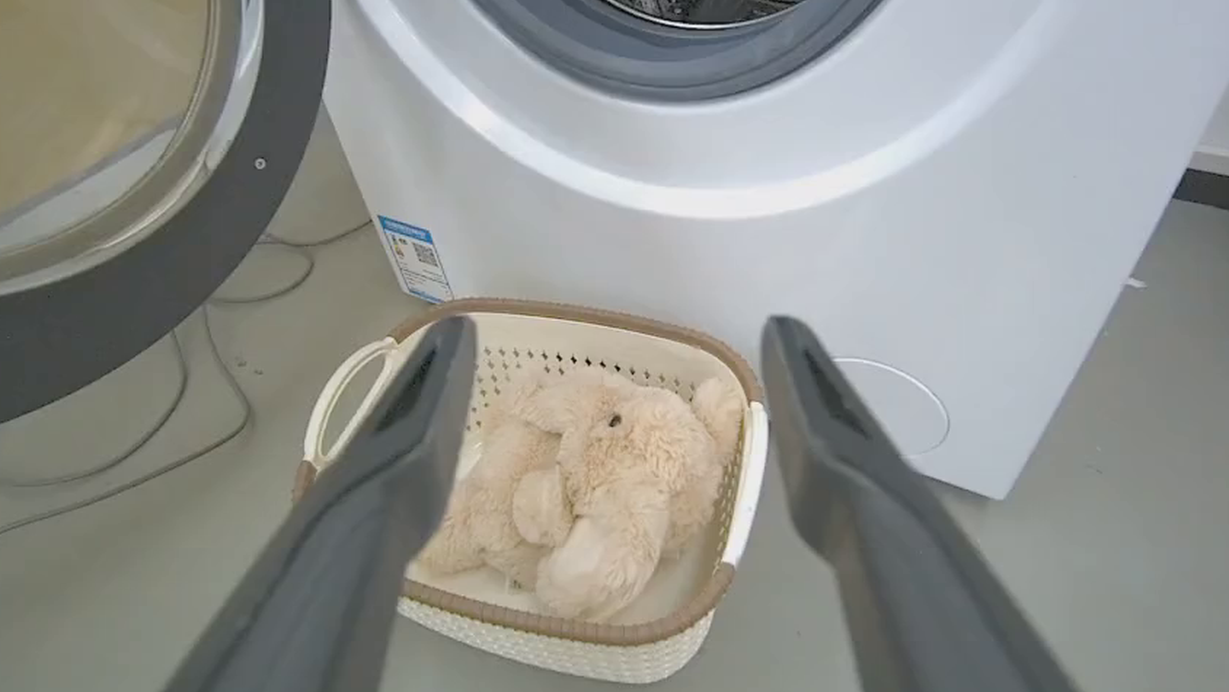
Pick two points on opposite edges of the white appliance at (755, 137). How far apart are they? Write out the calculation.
Actual size ≈ 61.1 cm
Endpoints: (341, 137), (1197, 137)
Size in pixels = 1197 − 341 = 856 px
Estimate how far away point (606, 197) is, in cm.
53.9
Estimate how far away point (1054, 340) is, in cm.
43.0
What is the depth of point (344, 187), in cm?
102.9
